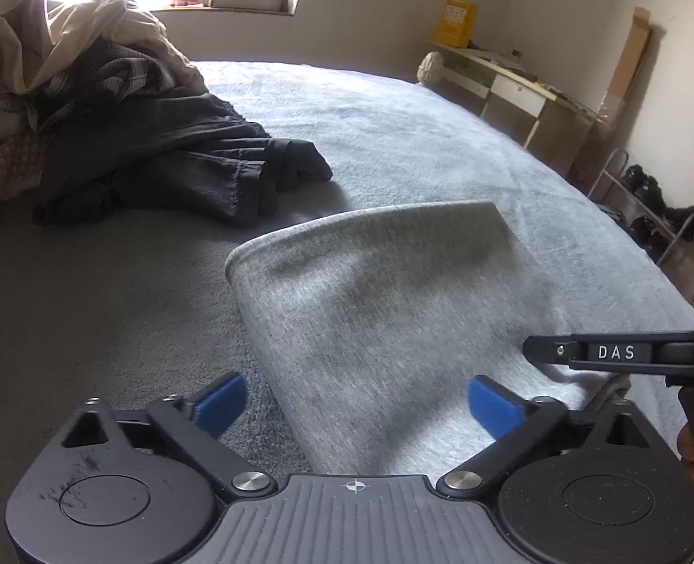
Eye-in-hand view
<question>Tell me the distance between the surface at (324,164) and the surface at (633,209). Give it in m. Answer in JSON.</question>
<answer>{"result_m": 1.504}</answer>
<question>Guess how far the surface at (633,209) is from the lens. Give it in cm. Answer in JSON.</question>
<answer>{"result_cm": 115.9}</answer>
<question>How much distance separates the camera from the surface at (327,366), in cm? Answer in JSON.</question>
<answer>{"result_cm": 18.1}</answer>
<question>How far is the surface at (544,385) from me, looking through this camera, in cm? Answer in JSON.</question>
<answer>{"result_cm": 19.1}</answer>
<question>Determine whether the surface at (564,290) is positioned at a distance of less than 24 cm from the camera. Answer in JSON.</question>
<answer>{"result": false}</answer>
